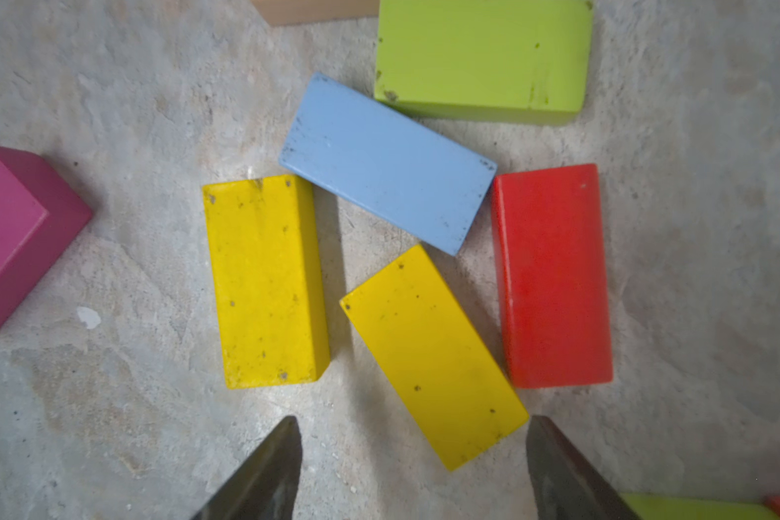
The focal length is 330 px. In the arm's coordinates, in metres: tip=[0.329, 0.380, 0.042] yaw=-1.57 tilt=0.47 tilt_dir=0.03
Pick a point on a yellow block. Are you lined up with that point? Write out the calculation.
Yellow block: at (409, 319)
Where the gripper would land: (416, 417)
Offset right in the image ≈ -0.003 m
Offset up in the image ≈ 0.028 m
Image right, in the arm's axes = (cos(yaw), sin(yaw)) = (cos(-1.57), sin(-1.57)) = (0.001, -1.000)
Image up, in the arm's axes = (-sin(yaw), cos(yaw)) = (1.000, 0.001)
Move = offset right × image right + offset up × image up = -0.003 × (0.001, -1.000) + 0.028 × (1.000, 0.001) = (0.028, 0.003) m
Goal = tip + move = (0.329, 0.380) + (0.028, 0.003) = (0.357, 0.383) m
Length of the move = √(0.028² + 0.003²) = 0.028 m
Lined up (within 0.02 m)? 0.028 ≥ 0.02, so no
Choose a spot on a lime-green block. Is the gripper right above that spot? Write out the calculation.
Lime-green block: at (478, 55)
Where the gripper would land: (416, 417)
Offset right in the image ≈ 0.017 m
Offset up in the image ≈ 0.101 m
Image right, in the arm's axes = (cos(yaw), sin(yaw)) = (cos(-1.57), sin(-1.57)) = (0.001, -1.000)
Image up, in the arm's axes = (-sin(yaw), cos(yaw)) = (1.000, 0.001)
Move = offset right × image right + offset up × image up = 0.017 × (0.001, -1.000) + 0.101 × (1.000, 0.001) = (0.101, -0.017) m
Goal = tip + move = (0.329, 0.380) + (0.101, -0.017) = (0.430, 0.363) m
Length of the move = √(0.101² + (-0.017)²) = 0.102 m
Lined up (within 0.02 m)? 0.102 ≥ 0.02, so no
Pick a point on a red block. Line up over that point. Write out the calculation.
Red block: at (547, 203)
Where the gripper would land: (416, 417)
Offset right in the image ≈ 0.038 m
Offset up in the image ≈ 0.060 m
Image right, in the arm's axes = (cos(yaw), sin(yaw)) = (cos(-1.57), sin(-1.57)) = (0.001, -1.000)
Image up, in the arm's axes = (-sin(yaw), cos(yaw)) = (1.000, 0.001)
Move = offset right × image right + offset up × image up = 0.038 × (0.001, -1.000) + 0.060 × (1.000, 0.001) = (0.060, -0.038) m
Goal = tip + move = (0.329, 0.380) + (0.060, -0.038) = (0.389, 0.342) m
Length of the move = √(0.060² + (-0.038)²) = 0.071 m
Lined up already (within 0.02 m)? 0.071 ≥ 0.02, so no
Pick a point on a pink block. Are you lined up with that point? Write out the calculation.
Pink block: at (20, 214)
Where the gripper would land: (416, 417)
Offset right in the image ≈ -0.128 m
Offset up in the image ≈ 0.057 m
Image right, in the arm's axes = (cos(yaw), sin(yaw)) = (cos(-1.57), sin(-1.57)) = (0.001, -1.000)
Image up, in the arm's axes = (-sin(yaw), cos(yaw)) = (1.000, 0.001)
Move = offset right × image right + offset up × image up = -0.128 × (0.001, -1.000) + 0.057 × (1.000, 0.001) = (0.057, 0.128) m
Goal = tip + move = (0.329, 0.380) + (0.057, 0.128) = (0.386, 0.508) m
Length of the move = √(0.057² + 0.128²) = 0.140 m
Lined up (within 0.02 m)? 0.140 ≥ 0.02, so no
